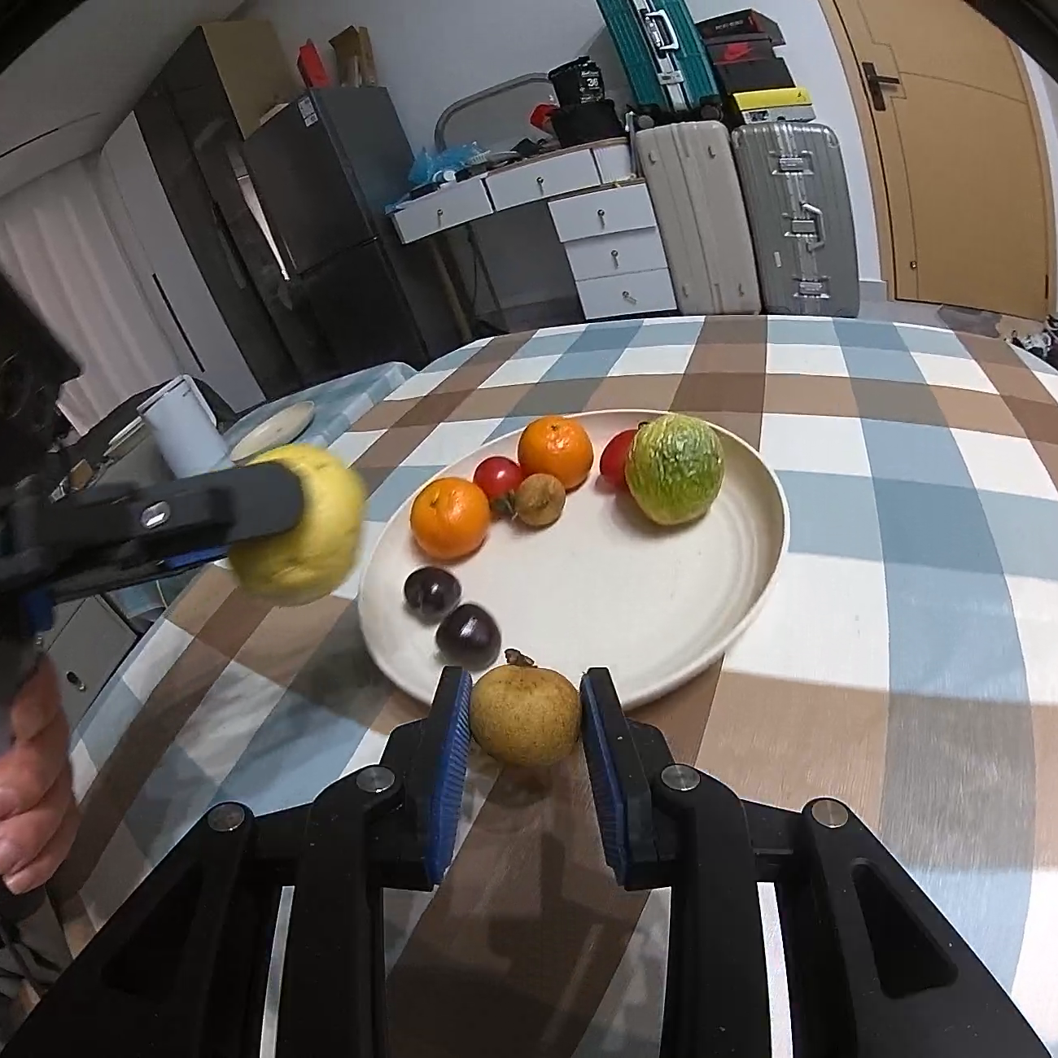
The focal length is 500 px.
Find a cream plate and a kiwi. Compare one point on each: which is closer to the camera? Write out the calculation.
Cream plate: pixel (737, 570), depth ≈ 19.8 cm
Kiwi: pixel (539, 499), depth ≈ 24.8 cm
Comparison: 19.8 < 24.8
Closer to the camera: cream plate
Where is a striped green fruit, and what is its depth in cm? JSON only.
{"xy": [674, 478], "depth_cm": 20.9}
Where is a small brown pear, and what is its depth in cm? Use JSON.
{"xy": [526, 714], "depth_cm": 11.2}
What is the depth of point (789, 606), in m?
0.183
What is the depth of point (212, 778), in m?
0.205
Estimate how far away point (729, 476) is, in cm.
22.8
